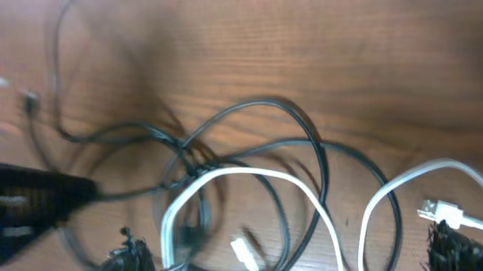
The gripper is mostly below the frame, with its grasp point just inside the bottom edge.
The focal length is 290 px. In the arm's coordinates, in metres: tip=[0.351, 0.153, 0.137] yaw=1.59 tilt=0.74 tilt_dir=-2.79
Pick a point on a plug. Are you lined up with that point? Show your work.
Plug: pixel (439, 210)
Where the gripper would land if it went straight down: (334, 249)
Offset right in the picture: about 0.078 m
Offset up in the picture: about 0.029 m
Picture right, in the arm's axes = (cos(yaw), sin(yaw)) = (cos(1.59), sin(1.59)) = (-0.019, 1.000)
Picture up, in the arm's axes = (-sin(yaw), cos(yaw)) = (-1.000, -0.019)
Move = offset right * picture right + offset up * picture up = 0.078 * (-0.019, 1.000) + 0.029 * (-1.000, -0.019) = (-0.030, 0.077) m
Goal = tip + move = (0.351, 0.153) + (-0.030, 0.077) = (0.321, 0.230) m
Length of the move = sqrt((-0.030)^2 + 0.077^2) = 0.083 m
Lined up (within 0.02 m)? 0.083 >= 0.02, so no
